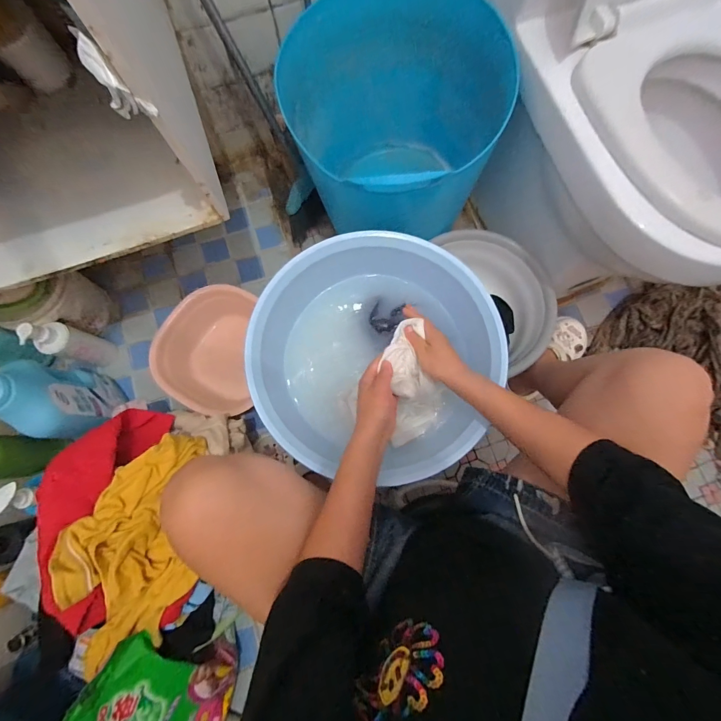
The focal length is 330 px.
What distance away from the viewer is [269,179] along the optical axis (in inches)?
37.15

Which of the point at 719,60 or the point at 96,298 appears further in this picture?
the point at 96,298

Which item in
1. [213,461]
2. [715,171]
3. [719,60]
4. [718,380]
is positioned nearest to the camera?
[213,461]

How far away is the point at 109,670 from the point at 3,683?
0.982ft

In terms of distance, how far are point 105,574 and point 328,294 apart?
55.4 cm

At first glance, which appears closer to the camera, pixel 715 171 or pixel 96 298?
pixel 715 171

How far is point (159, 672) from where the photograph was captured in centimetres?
52.7

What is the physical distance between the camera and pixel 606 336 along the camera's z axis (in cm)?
82.1

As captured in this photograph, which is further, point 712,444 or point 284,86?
point 712,444

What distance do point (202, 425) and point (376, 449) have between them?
409mm

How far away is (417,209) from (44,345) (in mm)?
827

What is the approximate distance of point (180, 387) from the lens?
754 mm

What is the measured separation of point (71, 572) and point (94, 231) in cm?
51.0

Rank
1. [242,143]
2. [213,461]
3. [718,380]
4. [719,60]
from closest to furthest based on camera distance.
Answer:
[213,461] < [719,60] < [718,380] < [242,143]

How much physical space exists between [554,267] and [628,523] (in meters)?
0.635

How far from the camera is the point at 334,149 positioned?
0.804 m

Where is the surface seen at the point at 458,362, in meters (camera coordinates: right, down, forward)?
(0.137, 0.003, 0.461)

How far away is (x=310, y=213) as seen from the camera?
0.886 meters

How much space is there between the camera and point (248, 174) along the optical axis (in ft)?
3.134

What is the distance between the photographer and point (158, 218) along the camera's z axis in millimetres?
531

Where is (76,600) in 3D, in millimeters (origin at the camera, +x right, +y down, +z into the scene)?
(-392, 332, 456)

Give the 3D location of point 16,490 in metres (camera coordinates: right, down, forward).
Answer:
(-0.609, 0.229, 0.583)

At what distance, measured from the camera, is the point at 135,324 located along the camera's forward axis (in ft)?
2.832
